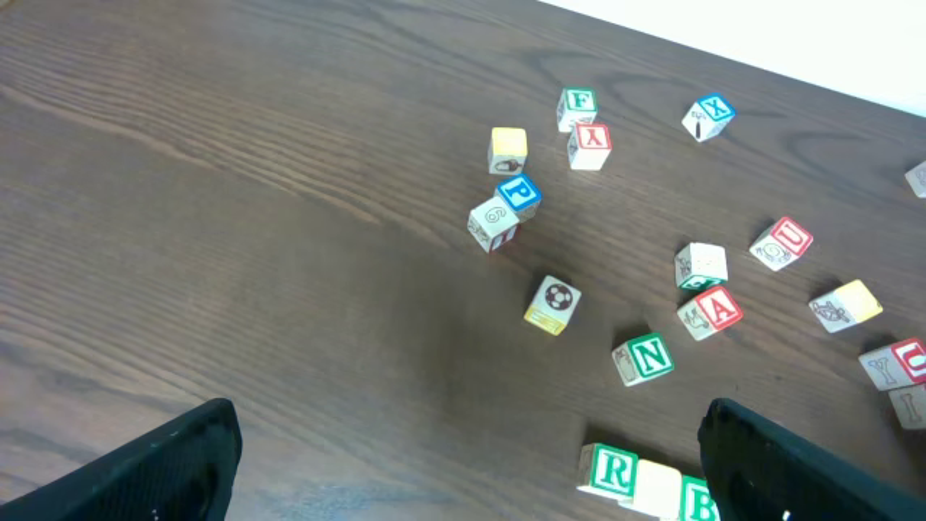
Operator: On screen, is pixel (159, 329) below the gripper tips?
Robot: No.
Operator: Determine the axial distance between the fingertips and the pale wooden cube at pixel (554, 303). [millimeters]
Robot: ~233 millimeters.
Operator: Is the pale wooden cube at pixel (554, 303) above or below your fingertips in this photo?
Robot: Above.
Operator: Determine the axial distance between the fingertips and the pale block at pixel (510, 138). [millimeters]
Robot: ~354 millimeters.
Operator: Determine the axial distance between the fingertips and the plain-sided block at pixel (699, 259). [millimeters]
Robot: ~274 millimeters.
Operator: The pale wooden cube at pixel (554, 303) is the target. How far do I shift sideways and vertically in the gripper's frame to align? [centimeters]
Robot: Right: 7 centimeters, down: 11 centimeters.
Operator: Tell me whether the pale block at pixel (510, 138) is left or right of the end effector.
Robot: Right.
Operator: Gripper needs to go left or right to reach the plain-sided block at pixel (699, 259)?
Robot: Right.
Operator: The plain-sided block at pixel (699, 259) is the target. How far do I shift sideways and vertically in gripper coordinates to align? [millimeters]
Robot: Right: 190 millimeters, down: 95 millimeters.
